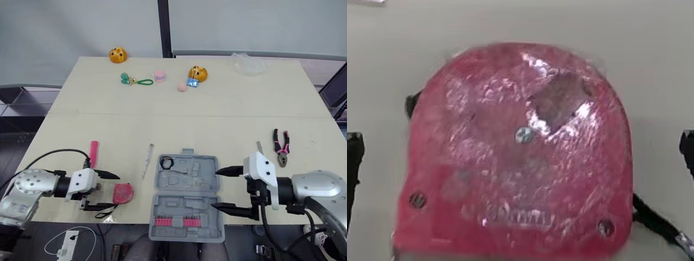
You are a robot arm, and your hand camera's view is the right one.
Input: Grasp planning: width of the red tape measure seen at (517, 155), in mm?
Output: 58 mm
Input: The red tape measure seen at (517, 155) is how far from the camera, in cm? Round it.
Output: 12 cm
